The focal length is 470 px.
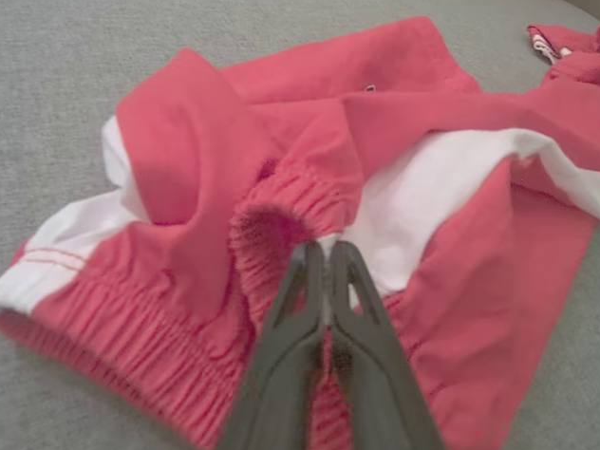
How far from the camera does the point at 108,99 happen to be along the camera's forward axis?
18.6 centimetres

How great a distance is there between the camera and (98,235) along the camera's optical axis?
0.118 metres

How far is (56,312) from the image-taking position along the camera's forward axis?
0.108 m

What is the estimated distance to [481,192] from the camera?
12.0cm

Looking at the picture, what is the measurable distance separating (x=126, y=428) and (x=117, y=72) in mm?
142

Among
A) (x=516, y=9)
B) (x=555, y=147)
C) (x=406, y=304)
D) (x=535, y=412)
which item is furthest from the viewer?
(x=516, y=9)

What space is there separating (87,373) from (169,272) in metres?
0.035

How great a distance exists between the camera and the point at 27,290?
0.359 ft

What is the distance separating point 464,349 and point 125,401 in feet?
0.297

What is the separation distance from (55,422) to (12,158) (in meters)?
0.089

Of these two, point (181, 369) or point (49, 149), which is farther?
point (49, 149)

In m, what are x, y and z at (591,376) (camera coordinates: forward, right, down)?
(0.184, 0.120, 0.063)

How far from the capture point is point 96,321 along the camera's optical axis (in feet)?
0.359

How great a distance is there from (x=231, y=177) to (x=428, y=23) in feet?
0.657

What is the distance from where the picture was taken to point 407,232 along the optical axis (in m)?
0.119

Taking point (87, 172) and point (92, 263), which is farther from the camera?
point (87, 172)

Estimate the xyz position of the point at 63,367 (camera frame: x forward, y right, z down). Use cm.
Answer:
(12.7, -6.3, 3.8)

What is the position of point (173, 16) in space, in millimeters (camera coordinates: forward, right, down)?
(234, -64, -106)

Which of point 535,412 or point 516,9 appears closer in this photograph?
point 535,412

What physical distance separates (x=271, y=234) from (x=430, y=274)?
0.131 feet

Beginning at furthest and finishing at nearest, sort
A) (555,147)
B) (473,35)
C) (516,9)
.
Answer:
1. (516,9)
2. (473,35)
3. (555,147)

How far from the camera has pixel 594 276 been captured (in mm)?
215

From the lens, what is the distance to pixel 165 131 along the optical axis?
11.8cm
